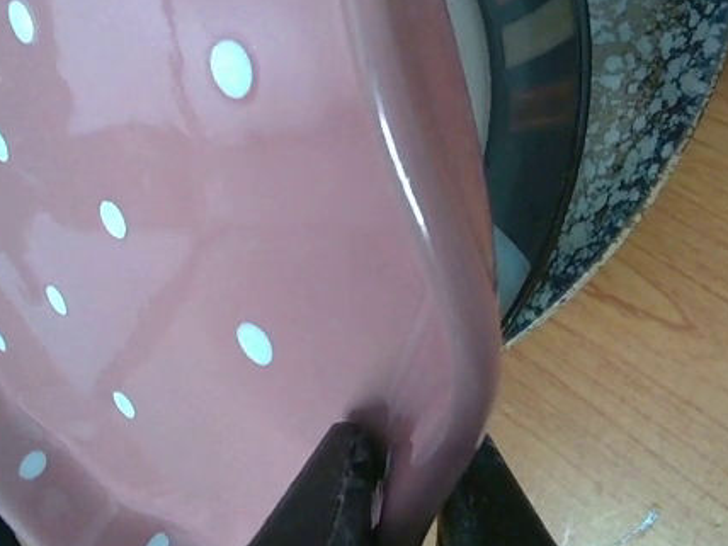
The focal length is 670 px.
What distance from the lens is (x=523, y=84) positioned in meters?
0.17

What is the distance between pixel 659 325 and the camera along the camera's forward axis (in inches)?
7.06

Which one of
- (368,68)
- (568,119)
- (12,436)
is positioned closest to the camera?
(368,68)

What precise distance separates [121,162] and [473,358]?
0.11m

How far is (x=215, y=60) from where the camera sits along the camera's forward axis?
123mm

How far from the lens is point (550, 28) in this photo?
0.527ft

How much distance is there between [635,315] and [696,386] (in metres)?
0.02

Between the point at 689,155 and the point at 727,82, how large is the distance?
21 mm

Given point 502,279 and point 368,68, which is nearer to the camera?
point 368,68

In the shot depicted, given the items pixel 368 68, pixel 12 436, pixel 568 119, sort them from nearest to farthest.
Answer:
pixel 368 68 → pixel 568 119 → pixel 12 436

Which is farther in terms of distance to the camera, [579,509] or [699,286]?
[579,509]

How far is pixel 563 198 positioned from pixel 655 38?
0.165 feet

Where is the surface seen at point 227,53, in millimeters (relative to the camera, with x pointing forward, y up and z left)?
(120, 40, 25)

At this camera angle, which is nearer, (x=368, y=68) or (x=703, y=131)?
(x=368, y=68)

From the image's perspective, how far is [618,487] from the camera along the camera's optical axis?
0.19 meters

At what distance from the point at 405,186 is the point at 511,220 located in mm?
111

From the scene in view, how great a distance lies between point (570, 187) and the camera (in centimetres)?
15.7

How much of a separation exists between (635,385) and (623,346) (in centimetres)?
1.1

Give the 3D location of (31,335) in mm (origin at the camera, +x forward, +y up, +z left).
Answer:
(190, -17, 92)

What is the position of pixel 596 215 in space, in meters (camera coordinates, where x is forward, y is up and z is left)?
(0.171, 0.015, -0.061)

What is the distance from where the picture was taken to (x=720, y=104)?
0.17 m

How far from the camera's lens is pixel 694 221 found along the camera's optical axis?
0.17 m

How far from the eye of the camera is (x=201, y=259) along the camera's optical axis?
0.462 feet
